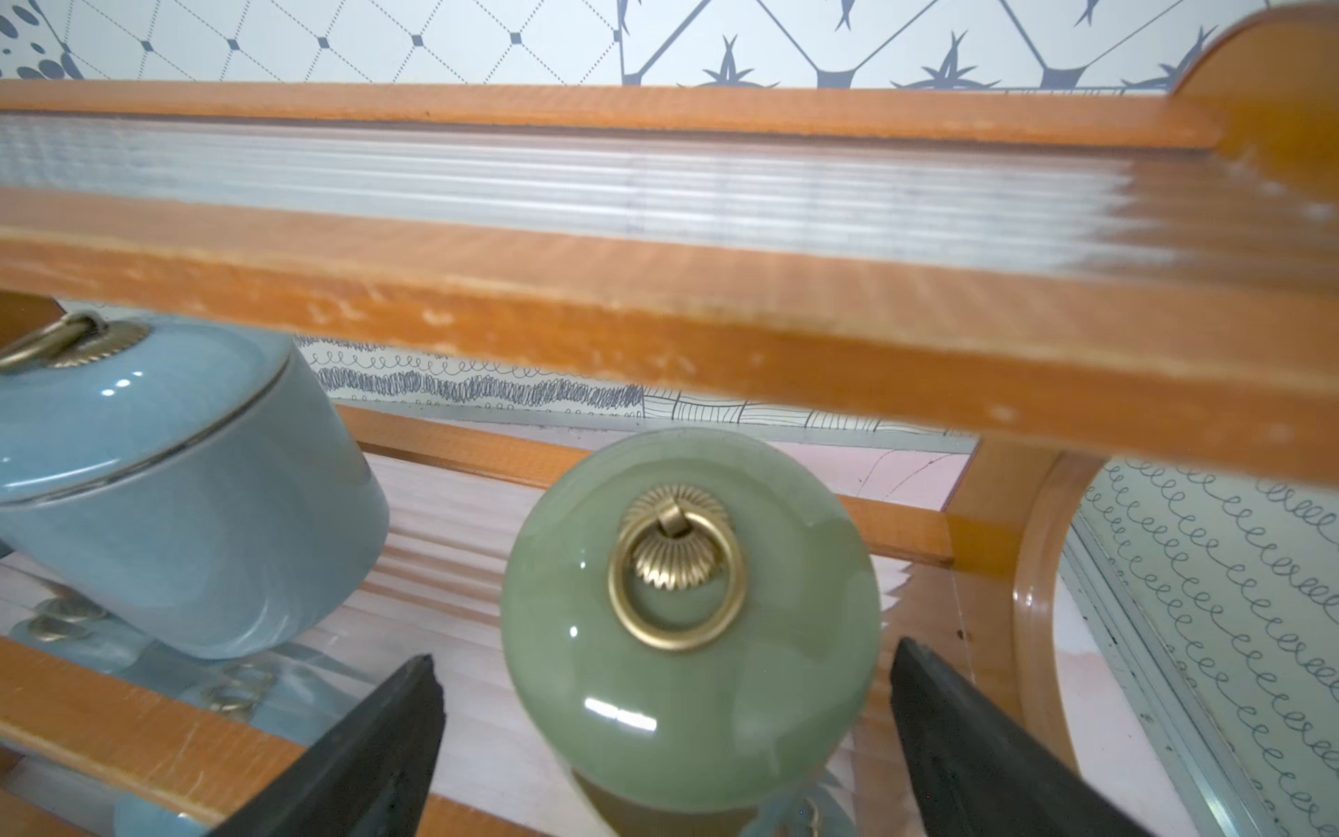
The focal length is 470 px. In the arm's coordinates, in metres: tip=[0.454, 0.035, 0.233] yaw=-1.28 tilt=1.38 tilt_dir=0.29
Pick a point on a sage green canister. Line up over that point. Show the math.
Sage green canister: at (690, 591)
Spot straight below the gripper: (666, 676)
Gap right in the picture ~ 0.004 m
Gap up in the picture ~ 0.000 m
Picture right, in the arm's axes = (cos(yaw), sin(yaw)) = (cos(-1.28), sin(-1.28)) = (0.287, -0.958)
Picture up, in the arm's axes = (-sin(yaw), cos(yaw)) = (0.958, 0.287)
Move = gap right * picture right + gap up * picture up = 0.004 * (0.287, -0.958) + 0.000 * (0.958, 0.287) = (0.001, -0.004) m
Target = tip + move = (0.454, 0.035) + (0.001, -0.004) = (0.455, 0.031) m
Distance to move = sqrt(0.001**2 + (-0.004)**2) = 0.004 m
Lined up before the move (within 0.02 m)? 0.004 < 0.02, so yes
